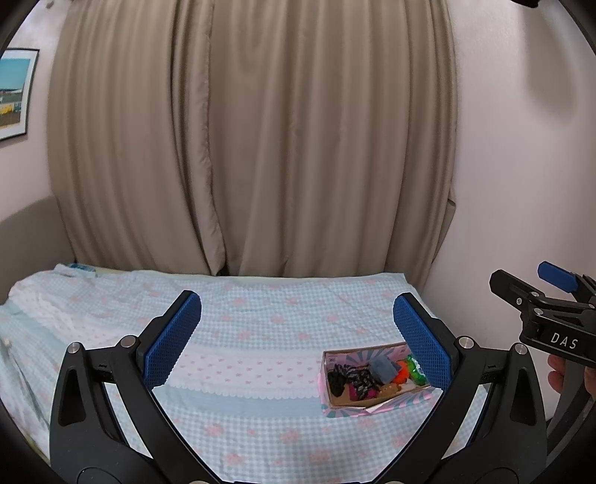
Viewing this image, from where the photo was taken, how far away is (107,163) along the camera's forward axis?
757 mm

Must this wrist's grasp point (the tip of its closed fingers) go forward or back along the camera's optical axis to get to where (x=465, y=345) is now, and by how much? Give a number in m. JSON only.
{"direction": "back", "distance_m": 0.069}

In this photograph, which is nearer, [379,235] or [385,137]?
[385,137]

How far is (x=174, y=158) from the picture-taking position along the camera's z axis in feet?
2.581

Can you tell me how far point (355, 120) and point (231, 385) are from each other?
0.998m

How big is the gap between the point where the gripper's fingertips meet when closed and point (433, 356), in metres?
0.083

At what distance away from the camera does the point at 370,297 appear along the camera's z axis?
864mm

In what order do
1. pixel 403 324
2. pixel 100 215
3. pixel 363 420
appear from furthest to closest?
pixel 100 215, pixel 363 420, pixel 403 324

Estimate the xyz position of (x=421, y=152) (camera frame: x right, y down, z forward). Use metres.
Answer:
(0.549, -0.341, 0.882)

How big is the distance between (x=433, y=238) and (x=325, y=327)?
2.176ft

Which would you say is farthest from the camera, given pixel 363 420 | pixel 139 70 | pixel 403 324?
pixel 139 70

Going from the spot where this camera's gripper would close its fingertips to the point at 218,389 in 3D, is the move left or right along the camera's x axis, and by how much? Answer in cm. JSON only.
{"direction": "left", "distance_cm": 22.0}

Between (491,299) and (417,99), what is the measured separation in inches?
34.80

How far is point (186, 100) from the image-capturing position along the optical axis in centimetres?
70.6

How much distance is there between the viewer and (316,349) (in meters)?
0.660

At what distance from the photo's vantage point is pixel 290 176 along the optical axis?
3.039ft

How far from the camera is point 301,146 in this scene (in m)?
0.869

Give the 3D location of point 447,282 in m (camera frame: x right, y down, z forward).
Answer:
(0.696, 0.248, 0.890)

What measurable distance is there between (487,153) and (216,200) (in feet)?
3.692

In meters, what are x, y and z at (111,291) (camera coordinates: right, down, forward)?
(-0.841, 0.282, 0.753)

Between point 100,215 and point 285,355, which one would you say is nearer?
point 285,355

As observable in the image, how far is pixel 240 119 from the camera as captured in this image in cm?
83.9

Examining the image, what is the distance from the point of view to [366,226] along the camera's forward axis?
3.287 feet

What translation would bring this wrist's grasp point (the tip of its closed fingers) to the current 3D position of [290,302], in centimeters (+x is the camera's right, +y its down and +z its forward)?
(-3.0, 24.1, 70.1)

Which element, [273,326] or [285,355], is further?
[273,326]

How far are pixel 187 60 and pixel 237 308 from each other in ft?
3.234

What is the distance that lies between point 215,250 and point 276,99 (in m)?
0.660
